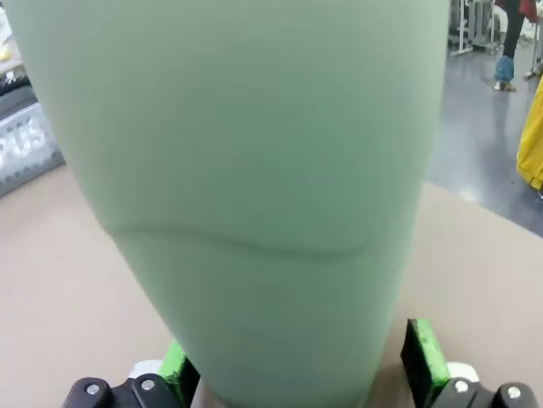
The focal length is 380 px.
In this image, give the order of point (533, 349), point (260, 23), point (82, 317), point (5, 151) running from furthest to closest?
point (5, 151) > point (82, 317) > point (533, 349) > point (260, 23)

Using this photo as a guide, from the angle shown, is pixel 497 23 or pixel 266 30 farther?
pixel 497 23

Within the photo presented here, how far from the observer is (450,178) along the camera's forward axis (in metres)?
1.980

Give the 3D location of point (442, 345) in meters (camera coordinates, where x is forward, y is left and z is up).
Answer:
(0.150, -0.077, -0.064)

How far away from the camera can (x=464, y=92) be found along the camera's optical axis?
309.9 cm

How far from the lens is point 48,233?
0.268 meters

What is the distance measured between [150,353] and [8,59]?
258.1 cm

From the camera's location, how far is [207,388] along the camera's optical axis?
151mm

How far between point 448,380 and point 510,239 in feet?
0.446

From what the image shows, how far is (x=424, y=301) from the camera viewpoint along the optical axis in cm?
17.2

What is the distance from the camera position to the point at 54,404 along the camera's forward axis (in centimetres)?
14.5

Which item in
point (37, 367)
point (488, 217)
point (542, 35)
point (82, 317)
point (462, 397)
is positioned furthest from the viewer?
point (542, 35)

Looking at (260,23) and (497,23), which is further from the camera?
(497,23)

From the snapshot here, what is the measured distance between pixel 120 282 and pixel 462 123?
9.371 ft

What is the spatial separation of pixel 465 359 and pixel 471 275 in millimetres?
54

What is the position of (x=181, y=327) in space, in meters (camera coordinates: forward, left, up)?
(0.089, 0.023, -0.031)

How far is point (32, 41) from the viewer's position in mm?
60

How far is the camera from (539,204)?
5.532ft

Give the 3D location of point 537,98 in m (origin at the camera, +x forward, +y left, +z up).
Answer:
(1.503, -1.327, 0.538)

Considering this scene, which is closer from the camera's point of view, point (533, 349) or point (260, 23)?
point (260, 23)

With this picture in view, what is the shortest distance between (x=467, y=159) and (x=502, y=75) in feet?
5.763

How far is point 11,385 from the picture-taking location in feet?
0.503

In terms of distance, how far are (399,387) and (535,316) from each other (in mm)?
81
